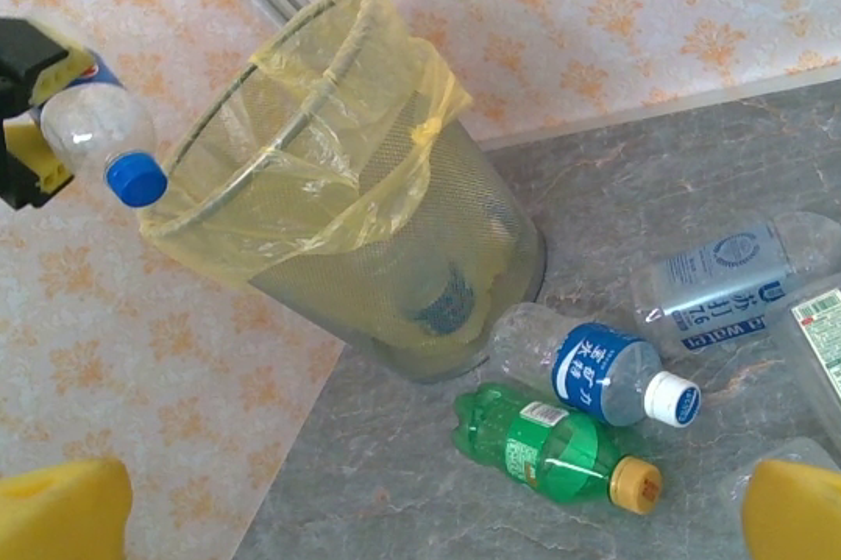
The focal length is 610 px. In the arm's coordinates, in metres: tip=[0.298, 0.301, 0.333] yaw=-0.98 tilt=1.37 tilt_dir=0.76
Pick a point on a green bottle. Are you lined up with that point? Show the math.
Green bottle: at (556, 448)
Spot straight below the gripper: below the image
Error right in the image: about -0.103 m
Error up in the image: about 0.166 m
Image right, in the arm's axes = (cos(yaw), sin(yaw)) = (cos(-0.98), sin(-0.98)) = (0.557, -0.830)
Image up, in the arm's axes = (-sin(yaw), cos(yaw)) = (0.830, 0.557)
Move = error right * image right + error up * image up = -0.103 * (0.557, -0.830) + 0.166 * (0.830, 0.557) = (0.080, 0.178) m
New position = tip + move = (0.298, 0.301) + (0.080, 0.178) = (0.378, 0.479) m
Distance to move = sqrt(0.080^2 + 0.178^2) = 0.195 m
Lined up (within 0.02 m)? 0.195 >= 0.02, so no
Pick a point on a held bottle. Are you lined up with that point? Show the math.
Held bottle: at (95, 124)
Spot straight below the gripper: below the image
Error right in the image: about -0.211 m
Error up in the image: about 0.275 m
Image right, in the arm's axes = (cos(yaw), sin(yaw)) = (cos(-0.98), sin(-0.98)) = (0.557, -0.830)
Image up, in the arm's axes = (-sin(yaw), cos(yaw)) = (0.830, 0.557)
Move = error right * image right + error up * image up = -0.211 * (0.557, -0.830) + 0.275 * (0.830, 0.557) = (0.111, 0.328) m
New position = tip + move = (0.298, 0.301) + (0.111, 0.328) = (0.409, 0.629) m
Distance to move = sqrt(0.111^2 + 0.328^2) = 0.346 m
Lined up (within 0.02 m)? 0.346 >= 0.02, so no
